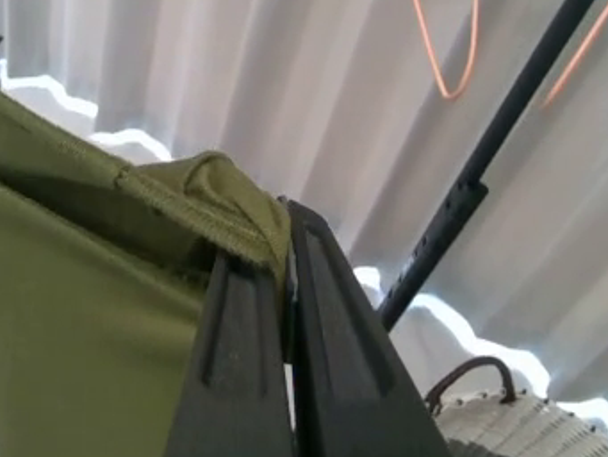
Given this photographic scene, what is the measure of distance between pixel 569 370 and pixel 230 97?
3.462 feet

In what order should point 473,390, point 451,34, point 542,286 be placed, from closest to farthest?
point 473,390 < point 451,34 < point 542,286

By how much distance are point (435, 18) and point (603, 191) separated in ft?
1.573

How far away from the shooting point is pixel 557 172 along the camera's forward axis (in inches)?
49.70

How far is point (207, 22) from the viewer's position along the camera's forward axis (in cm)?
142.3

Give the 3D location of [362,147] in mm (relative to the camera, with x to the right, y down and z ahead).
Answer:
(135, -194, 1427)

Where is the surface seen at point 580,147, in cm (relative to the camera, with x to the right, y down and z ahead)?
(53.6, -15.9, 121.8)

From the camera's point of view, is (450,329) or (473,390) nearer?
(473,390)

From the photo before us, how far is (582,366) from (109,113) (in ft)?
4.609

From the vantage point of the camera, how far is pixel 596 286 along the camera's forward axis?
4.445ft

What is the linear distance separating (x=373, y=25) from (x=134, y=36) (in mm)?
673

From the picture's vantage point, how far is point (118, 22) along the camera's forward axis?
59.02 inches

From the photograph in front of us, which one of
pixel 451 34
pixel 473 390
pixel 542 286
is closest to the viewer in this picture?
pixel 473 390

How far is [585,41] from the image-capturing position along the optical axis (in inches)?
43.12

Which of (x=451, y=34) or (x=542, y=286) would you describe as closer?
(x=451, y=34)

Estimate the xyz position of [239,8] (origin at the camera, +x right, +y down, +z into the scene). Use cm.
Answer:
(-15.5, -52.3, 137.4)

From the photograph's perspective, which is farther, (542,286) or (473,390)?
(542,286)

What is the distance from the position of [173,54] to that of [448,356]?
1.048 m

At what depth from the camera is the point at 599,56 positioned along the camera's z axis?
1126 mm

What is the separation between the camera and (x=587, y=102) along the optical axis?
117.4cm

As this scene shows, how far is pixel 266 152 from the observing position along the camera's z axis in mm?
1568

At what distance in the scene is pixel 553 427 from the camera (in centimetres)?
85.9

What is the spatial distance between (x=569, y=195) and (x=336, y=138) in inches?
20.33
